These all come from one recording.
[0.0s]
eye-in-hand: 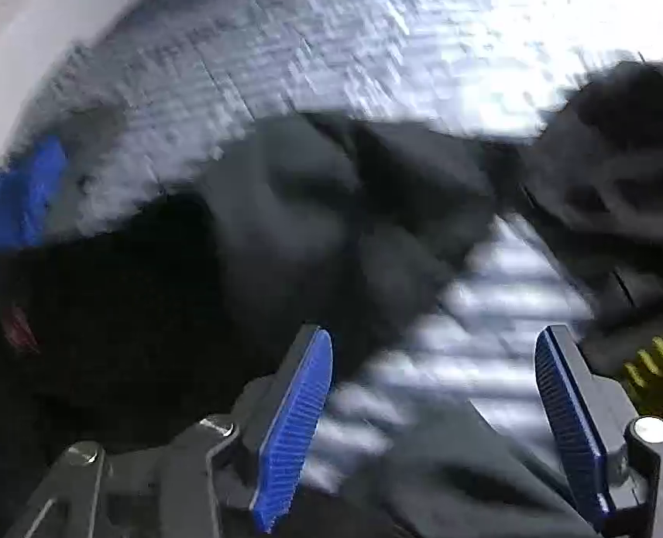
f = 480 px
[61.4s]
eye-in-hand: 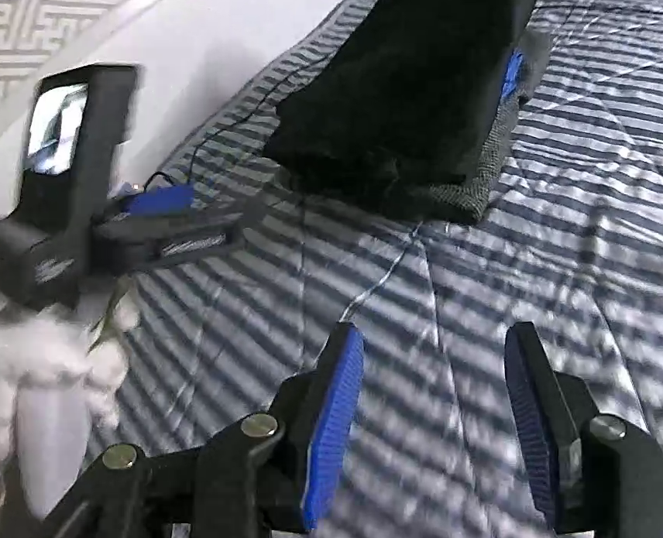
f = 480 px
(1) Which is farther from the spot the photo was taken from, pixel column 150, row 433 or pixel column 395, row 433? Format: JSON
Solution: {"answer": "pixel column 150, row 433"}
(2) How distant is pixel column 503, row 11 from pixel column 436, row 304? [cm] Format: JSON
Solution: {"answer_cm": 26}
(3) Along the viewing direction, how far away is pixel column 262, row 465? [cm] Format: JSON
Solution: {"answer_cm": 9}
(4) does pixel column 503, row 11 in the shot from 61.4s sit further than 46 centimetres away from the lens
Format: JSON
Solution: {"answer": false}
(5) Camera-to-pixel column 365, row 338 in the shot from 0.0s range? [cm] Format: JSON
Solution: {"answer_cm": 24}
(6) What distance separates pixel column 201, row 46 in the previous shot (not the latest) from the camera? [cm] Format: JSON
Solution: {"answer_cm": 54}
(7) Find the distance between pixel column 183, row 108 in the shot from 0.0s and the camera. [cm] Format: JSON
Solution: {"answer_cm": 47}
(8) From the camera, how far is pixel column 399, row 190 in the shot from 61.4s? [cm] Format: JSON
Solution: {"answer_cm": 37}
